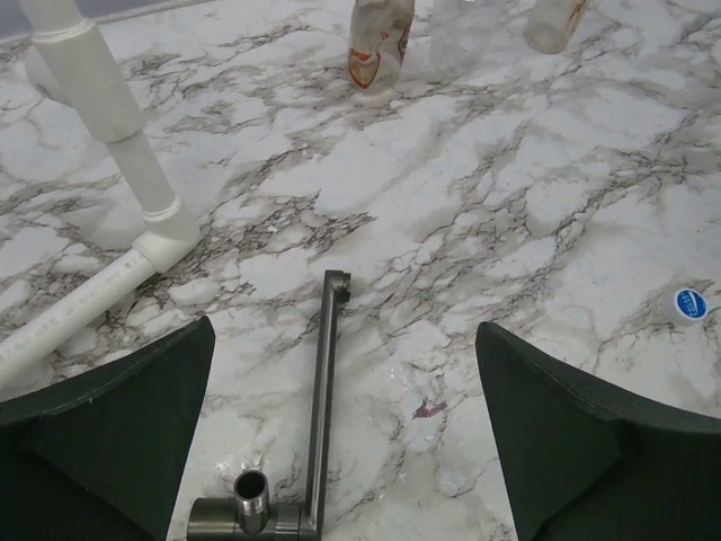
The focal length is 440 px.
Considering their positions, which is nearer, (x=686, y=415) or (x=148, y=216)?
(x=686, y=415)

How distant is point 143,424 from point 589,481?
0.309ft

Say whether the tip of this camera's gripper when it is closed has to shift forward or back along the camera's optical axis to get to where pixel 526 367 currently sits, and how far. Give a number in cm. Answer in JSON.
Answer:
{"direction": "back", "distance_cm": 4.3}

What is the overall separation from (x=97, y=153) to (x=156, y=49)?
14.2 cm

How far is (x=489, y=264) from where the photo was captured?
38.7 centimetres

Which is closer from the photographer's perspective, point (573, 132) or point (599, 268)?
point (599, 268)

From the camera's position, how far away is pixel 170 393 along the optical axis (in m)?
0.116

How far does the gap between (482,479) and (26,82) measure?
0.555 metres

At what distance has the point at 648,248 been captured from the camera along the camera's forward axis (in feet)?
1.325

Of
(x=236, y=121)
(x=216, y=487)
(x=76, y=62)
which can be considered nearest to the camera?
(x=76, y=62)

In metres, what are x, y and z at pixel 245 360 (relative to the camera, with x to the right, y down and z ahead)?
(-0.092, 0.065, 0.342)

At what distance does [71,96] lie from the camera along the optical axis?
254mm

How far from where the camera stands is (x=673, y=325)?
0.376 meters

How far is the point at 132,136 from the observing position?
0.282 metres

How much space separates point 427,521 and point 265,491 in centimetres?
12.1

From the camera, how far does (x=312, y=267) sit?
14.79 inches

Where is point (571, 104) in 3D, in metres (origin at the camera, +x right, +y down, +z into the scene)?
(0.222, -0.183, 0.468)

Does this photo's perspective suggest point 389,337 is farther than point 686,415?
Yes

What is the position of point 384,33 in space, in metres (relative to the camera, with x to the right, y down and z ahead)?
(0.019, -0.227, 0.411)

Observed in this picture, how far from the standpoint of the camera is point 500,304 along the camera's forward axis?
0.373 m

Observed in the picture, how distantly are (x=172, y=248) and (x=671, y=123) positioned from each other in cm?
51.4

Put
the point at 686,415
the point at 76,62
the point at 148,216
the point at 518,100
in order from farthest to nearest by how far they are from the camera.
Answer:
the point at 518,100, the point at 148,216, the point at 76,62, the point at 686,415

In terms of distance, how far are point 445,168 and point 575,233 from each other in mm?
134

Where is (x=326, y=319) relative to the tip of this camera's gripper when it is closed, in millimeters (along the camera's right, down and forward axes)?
(-22, 14, 183)

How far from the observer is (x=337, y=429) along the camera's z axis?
1.069ft

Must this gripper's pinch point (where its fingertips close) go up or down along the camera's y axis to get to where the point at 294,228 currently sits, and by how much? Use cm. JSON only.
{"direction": "up", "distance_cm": 6.1}

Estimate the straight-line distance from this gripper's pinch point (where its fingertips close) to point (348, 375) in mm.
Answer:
202
